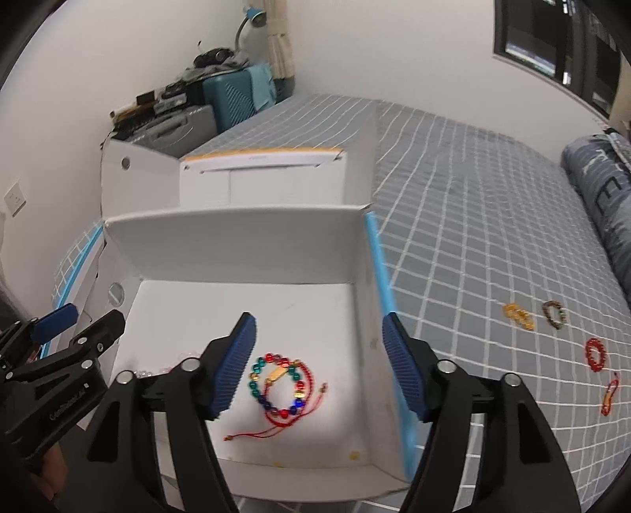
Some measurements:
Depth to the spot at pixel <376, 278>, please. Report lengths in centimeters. Approx. 18.0 cm.
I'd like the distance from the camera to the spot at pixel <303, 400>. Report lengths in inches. Approx. 8.3 in.
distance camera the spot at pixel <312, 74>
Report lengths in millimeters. Approx. 990 mm.
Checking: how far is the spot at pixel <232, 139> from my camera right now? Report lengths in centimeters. Approx. 74.5 cm.
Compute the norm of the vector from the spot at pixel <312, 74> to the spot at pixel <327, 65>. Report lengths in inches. Approx. 3.9 in.
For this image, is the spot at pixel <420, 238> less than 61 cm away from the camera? Yes.
